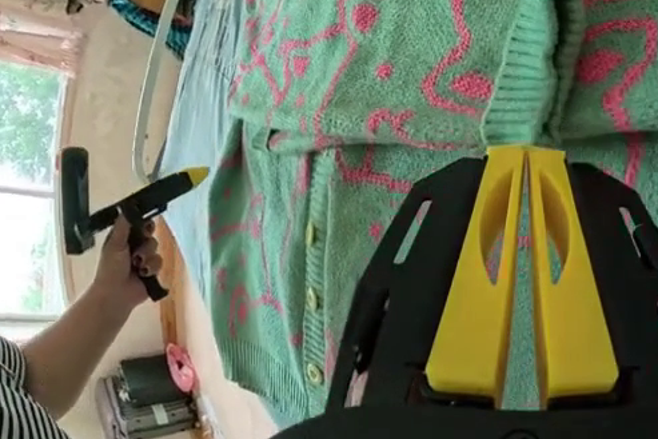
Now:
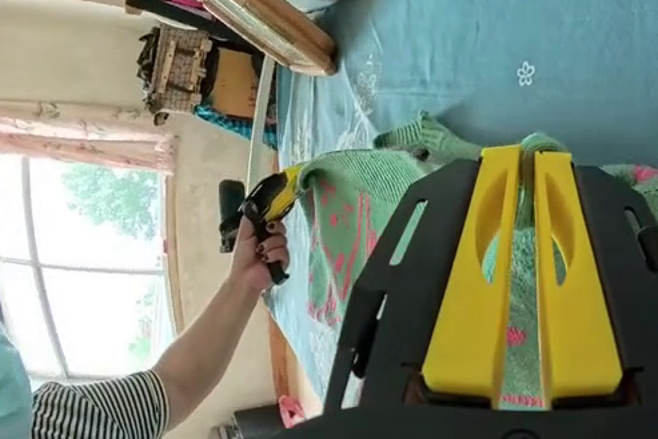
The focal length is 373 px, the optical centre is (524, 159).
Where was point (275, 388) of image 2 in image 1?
[163, 336]
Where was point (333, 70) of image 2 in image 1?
out of view
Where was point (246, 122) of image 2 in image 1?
[155, 18]
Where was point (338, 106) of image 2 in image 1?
out of view
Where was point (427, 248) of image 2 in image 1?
on the gripper
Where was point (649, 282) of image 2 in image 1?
on the gripper
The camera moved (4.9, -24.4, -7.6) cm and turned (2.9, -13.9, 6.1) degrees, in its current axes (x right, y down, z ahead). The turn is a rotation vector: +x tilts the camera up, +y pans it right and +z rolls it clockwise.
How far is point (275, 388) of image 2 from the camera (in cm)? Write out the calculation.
In image 1: (163, 336)
Lens distortion: too large to triangulate
Depth: about 269.6 cm
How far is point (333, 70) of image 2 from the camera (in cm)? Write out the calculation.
In image 1: out of view, so can't triangulate
Depth: about 66.0 cm
